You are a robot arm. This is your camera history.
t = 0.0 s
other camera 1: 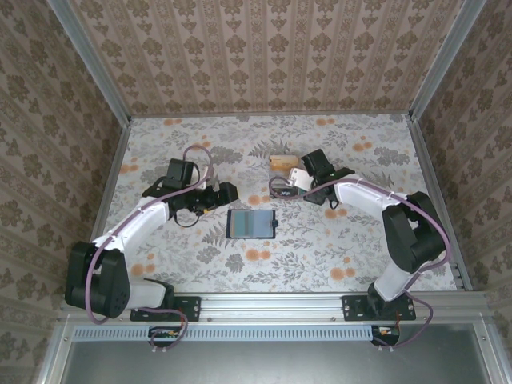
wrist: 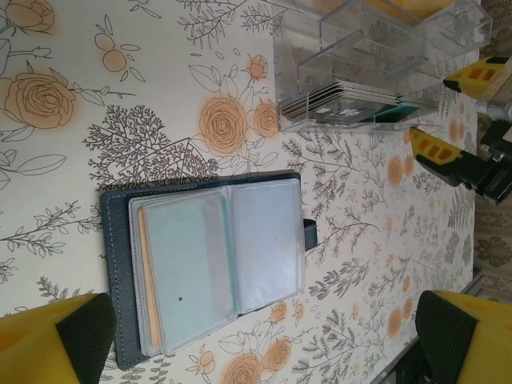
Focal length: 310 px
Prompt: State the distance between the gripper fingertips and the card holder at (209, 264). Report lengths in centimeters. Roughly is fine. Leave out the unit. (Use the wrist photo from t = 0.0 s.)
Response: 12

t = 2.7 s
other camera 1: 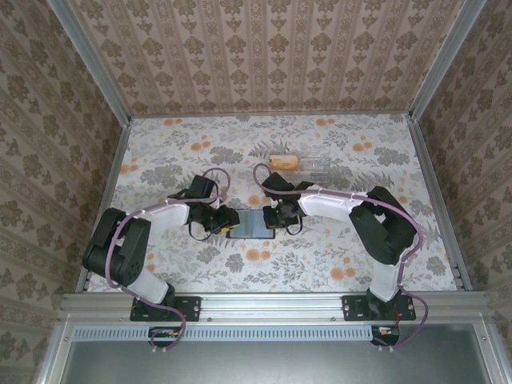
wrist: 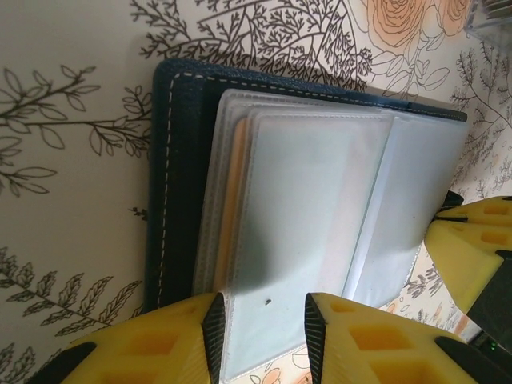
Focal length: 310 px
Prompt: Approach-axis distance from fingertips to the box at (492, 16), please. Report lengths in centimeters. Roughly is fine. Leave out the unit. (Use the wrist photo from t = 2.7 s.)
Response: 10

